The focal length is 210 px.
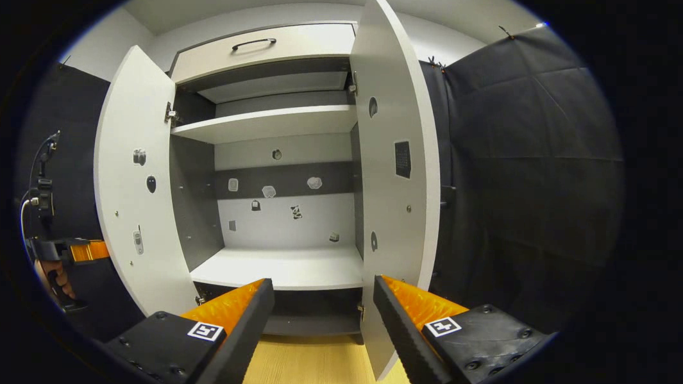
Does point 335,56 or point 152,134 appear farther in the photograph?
point 335,56

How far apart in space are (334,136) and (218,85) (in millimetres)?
431

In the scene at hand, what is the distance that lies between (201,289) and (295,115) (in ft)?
1.912

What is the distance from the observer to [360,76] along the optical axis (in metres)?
0.341

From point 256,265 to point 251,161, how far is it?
1.312 feet

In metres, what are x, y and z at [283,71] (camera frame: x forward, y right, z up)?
(0.434, -0.143, 0.357)

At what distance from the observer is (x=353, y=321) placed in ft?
1.734

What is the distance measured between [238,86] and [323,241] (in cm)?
66.1

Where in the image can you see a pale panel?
(133, 183)

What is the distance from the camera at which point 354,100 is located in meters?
0.450

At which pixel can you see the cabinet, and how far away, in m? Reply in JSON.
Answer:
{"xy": [267, 125], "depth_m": 0.477}

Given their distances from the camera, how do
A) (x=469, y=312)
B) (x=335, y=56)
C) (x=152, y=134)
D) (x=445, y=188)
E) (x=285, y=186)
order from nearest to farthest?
(x=469, y=312) → (x=152, y=134) → (x=335, y=56) → (x=285, y=186) → (x=445, y=188)

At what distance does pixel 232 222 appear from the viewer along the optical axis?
2.198 feet

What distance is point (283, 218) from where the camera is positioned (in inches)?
27.50

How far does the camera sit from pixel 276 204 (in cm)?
69.0

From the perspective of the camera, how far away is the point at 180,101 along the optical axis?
1.229ft

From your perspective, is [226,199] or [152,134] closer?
[152,134]

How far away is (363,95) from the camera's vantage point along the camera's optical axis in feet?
1.136

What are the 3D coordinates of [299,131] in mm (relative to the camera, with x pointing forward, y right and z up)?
(572, -122, 204)
